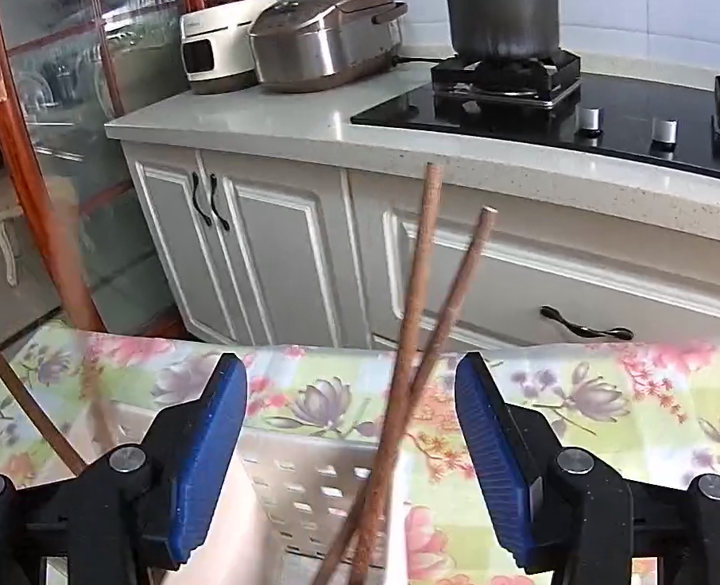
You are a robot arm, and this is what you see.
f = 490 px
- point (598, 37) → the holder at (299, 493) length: 1.035 meters.
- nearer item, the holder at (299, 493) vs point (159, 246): The holder at (299, 493).
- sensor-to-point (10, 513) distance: 0.063 meters.
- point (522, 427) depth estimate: 0.095 meters.
